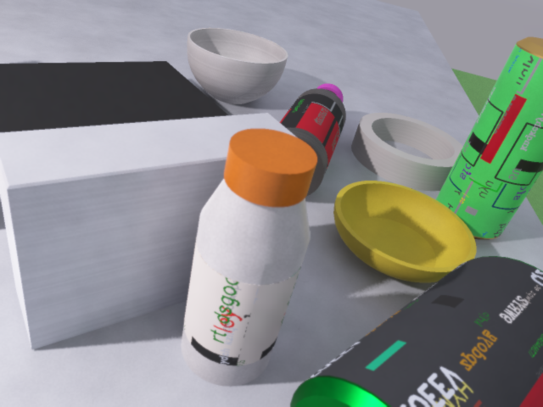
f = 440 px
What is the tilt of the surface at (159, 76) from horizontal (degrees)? About 0 deg
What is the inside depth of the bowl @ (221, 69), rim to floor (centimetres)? About 5 centimeters
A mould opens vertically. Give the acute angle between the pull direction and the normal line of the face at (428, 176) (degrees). About 90 deg
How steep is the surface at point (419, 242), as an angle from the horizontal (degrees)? About 0 deg
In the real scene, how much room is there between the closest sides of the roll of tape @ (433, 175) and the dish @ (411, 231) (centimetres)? About 4 centimeters
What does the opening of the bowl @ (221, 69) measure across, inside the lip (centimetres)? About 9 centimeters
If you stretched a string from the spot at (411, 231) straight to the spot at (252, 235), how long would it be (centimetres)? About 20 centimeters
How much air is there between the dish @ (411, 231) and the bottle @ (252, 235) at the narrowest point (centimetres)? About 7 centimeters
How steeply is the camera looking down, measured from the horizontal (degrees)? About 34 deg
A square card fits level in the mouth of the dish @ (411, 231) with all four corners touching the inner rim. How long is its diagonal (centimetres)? About 9 centimeters
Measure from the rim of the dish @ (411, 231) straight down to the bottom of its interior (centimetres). About 2 centimeters
